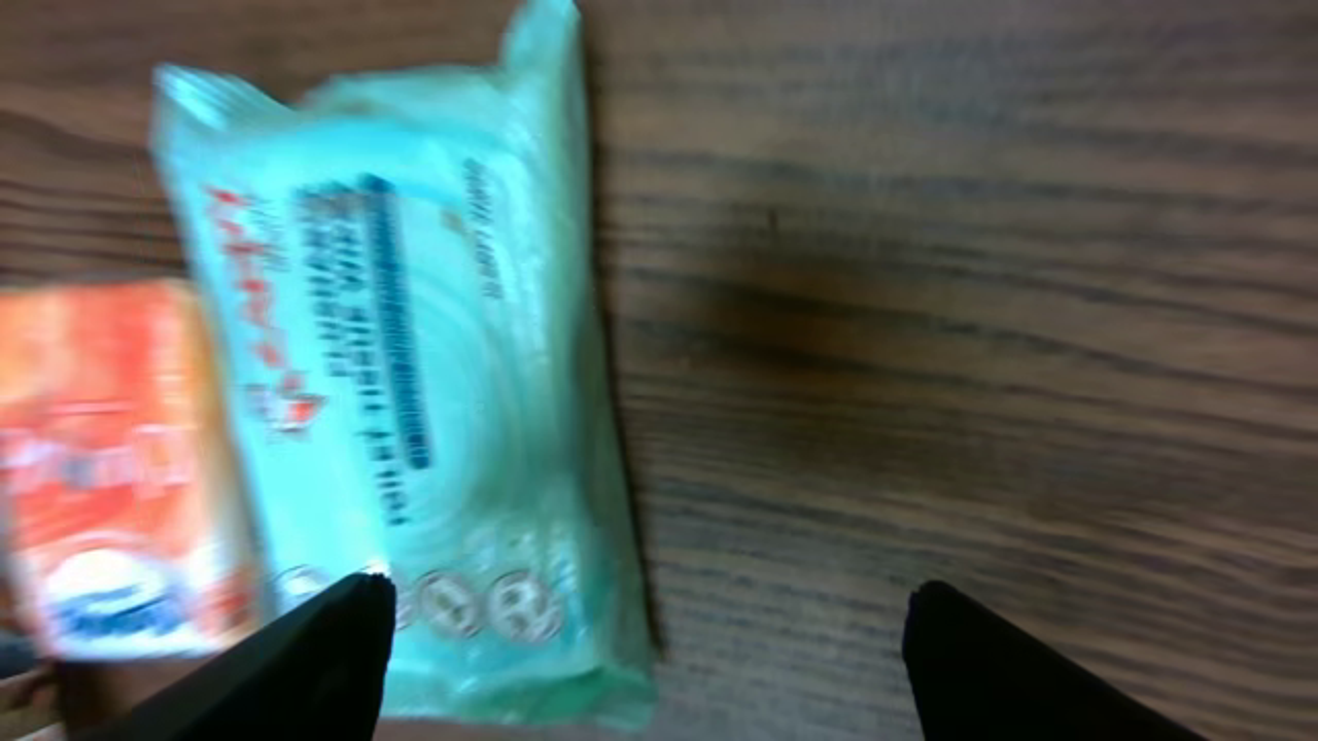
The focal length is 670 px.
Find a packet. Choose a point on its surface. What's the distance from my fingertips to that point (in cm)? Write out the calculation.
Where the fingertips would meet: at (651, 612), depth ≈ 9.5 cm
Packet: at (382, 204), depth ≈ 10.8 cm
Ahead = object depth - fingertip depth = 10.8 - 9.5 = 1.3 cm
Right of the fingertips ≈ -4.4 cm
Down from the fingertips ≈ -6.1 cm
Total distance = √(ahead² + right² + down²) = √(1.3² + (-4.4)² + (-6.1)²) = 7.6 cm
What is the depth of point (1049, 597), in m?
0.12
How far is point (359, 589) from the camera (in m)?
0.09
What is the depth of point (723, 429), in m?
0.13
